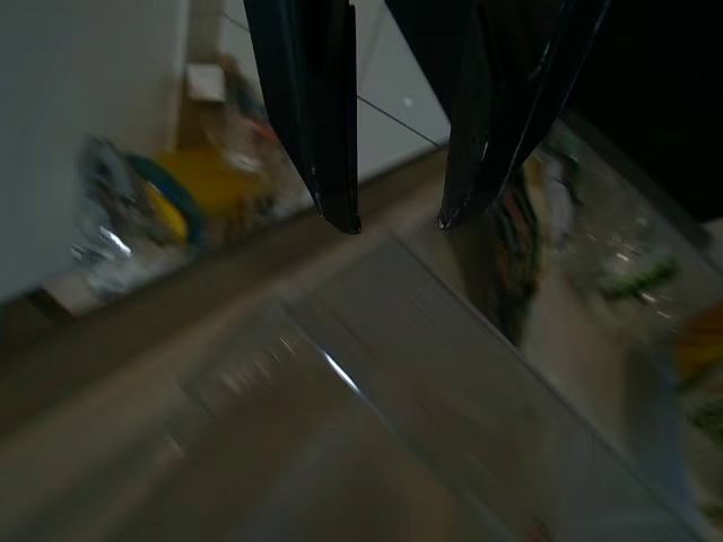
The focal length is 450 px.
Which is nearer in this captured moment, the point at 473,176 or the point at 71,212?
the point at 473,176

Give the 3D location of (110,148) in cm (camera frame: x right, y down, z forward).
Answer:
(-47.0, -24.1, 82.0)

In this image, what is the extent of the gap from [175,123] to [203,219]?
0.28 meters

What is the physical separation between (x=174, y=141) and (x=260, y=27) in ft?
3.46

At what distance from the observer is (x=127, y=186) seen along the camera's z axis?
825mm

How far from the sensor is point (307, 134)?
74mm

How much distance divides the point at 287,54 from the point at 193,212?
33.32 inches

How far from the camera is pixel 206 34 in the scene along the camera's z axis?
0.92 metres

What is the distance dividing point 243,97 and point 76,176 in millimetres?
371

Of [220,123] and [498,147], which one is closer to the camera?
[498,147]

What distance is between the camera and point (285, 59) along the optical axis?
0.07 metres

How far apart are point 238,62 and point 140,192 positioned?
1.143 feet

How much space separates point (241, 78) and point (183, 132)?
0.18 m

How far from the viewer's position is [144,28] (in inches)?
32.71

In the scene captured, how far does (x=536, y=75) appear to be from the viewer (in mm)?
65

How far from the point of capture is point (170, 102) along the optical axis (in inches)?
37.13

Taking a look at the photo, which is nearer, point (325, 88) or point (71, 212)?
point (325, 88)

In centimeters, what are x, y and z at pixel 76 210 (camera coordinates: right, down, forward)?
(-59.6, -14.1, 91.7)

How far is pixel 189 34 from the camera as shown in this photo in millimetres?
890

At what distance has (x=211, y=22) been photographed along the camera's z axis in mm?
911

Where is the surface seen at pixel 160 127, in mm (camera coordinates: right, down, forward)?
(-440, -328, 962)
